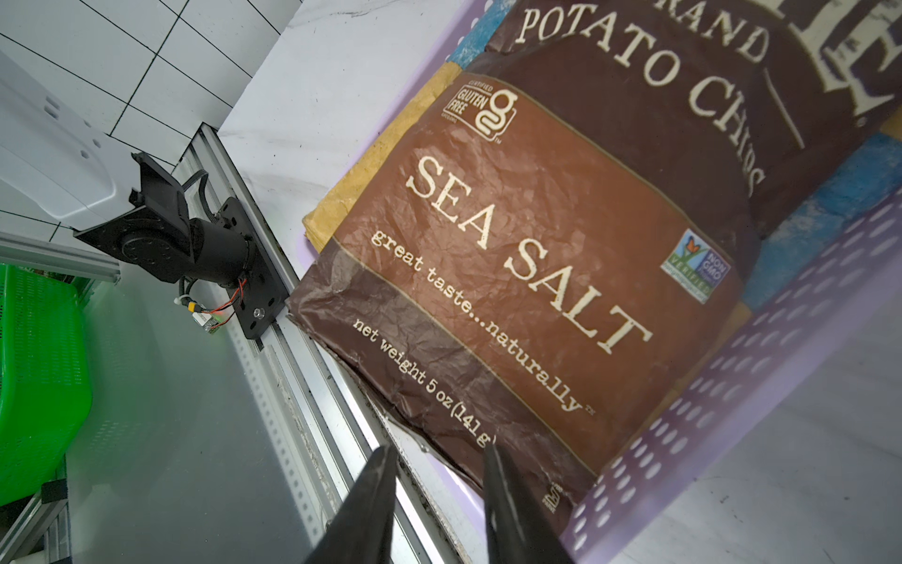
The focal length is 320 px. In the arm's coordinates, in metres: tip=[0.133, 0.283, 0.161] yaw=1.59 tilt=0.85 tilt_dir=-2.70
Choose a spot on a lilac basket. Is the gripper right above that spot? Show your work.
Lilac basket: pixel (800, 327)
Going straight down, the gripper lands at: (490, 437)
Offset right in the picture ≈ 0.120 m
Offset up in the picture ≈ 0.042 m
Picture right, in the arm's axes = (cos(yaw), sin(yaw)) = (cos(1.59), sin(1.59)) = (-0.019, 1.000)
Picture up, in the arm's axes = (-sin(yaw), cos(yaw)) = (-1.000, -0.019)
Move = offset right * picture right + offset up * picture up = 0.120 * (-0.019, 1.000) + 0.042 * (-1.000, -0.019) = (-0.044, 0.119) m
New position = tip + move = (0.133, 0.283) + (-0.044, 0.119) = (0.089, 0.402) m
Length of the move = sqrt((-0.044)^2 + 0.119^2) = 0.127 m
Lined up (within 0.02 m)? 0.127 >= 0.02, so no
